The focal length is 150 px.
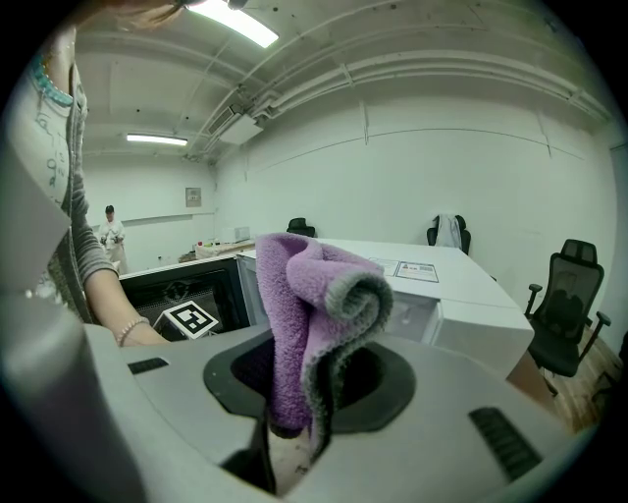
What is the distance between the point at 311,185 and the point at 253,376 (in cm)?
232.6

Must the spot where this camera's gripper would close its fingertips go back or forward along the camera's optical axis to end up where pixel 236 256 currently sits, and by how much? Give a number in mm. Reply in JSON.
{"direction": "forward", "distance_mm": 194}

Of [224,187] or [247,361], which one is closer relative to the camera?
[247,361]

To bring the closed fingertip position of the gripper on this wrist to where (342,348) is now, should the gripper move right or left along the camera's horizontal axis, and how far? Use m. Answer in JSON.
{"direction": "right", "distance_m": 0.022}

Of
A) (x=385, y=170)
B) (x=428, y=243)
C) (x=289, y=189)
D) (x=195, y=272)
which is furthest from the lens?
(x=289, y=189)

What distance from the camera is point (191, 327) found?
163 mm

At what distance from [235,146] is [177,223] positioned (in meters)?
2.584

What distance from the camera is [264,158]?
261.0 centimetres

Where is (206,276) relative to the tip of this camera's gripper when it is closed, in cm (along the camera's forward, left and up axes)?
(15.3, 21.1, -0.2)

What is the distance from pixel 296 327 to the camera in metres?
0.075

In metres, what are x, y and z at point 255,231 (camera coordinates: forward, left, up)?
(3.036, 1.259, 0.388)

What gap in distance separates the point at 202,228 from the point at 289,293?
16.541 feet

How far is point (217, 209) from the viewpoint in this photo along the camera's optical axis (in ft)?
13.119

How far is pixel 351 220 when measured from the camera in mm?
1896

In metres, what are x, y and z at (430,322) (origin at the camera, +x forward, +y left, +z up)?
(0.101, -0.099, -0.063)

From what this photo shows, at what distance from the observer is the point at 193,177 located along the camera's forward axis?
3.322m

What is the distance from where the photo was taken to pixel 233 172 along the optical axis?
329.6 cm

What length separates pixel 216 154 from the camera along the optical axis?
3.405m

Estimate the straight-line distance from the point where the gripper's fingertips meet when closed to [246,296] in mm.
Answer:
266

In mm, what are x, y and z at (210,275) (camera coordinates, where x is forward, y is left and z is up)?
(264, 212, -53)

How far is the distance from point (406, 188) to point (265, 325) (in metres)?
1.902

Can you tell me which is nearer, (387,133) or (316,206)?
(387,133)

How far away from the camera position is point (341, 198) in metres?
1.922

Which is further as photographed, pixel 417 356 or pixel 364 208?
pixel 364 208

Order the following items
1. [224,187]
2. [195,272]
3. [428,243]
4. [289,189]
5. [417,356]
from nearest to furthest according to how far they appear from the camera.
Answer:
[417,356] → [195,272] → [428,243] → [289,189] → [224,187]

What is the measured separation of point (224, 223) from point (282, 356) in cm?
463.7

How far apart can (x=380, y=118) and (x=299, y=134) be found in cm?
129.4
